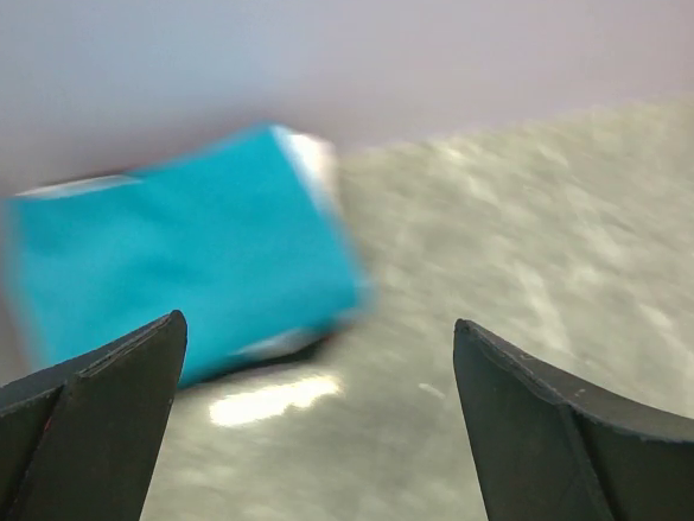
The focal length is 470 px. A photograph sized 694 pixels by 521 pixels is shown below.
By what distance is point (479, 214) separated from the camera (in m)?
0.526

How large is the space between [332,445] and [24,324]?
12.46 inches

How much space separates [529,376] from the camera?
9.5 centimetres

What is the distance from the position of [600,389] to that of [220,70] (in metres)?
0.367

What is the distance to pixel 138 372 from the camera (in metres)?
0.112

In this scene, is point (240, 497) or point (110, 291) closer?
point (110, 291)

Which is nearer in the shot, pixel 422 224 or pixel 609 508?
pixel 609 508

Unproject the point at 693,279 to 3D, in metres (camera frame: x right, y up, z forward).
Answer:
(0.384, -0.021, 0.518)

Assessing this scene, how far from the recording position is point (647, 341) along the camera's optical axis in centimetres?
49.4

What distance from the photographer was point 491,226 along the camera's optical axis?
20.57 inches

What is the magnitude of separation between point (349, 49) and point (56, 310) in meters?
0.316

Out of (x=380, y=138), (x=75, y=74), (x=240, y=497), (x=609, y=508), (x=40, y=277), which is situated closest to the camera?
(x=609, y=508)

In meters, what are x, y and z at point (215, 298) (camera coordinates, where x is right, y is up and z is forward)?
(-0.102, -0.029, 0.356)

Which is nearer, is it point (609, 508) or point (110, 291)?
point (609, 508)

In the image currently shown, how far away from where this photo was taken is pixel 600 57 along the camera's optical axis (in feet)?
1.587

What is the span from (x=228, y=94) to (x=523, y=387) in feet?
1.248

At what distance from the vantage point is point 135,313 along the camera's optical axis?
0.355 meters

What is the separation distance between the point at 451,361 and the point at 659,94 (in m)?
0.433

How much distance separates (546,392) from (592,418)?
1.5 centimetres

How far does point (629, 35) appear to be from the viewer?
457mm

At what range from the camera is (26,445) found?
7.2cm

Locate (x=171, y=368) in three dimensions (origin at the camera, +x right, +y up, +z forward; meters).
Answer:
(-0.052, -0.032, 0.135)

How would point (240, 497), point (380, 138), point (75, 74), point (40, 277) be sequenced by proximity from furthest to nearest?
point (380, 138)
point (240, 497)
point (40, 277)
point (75, 74)
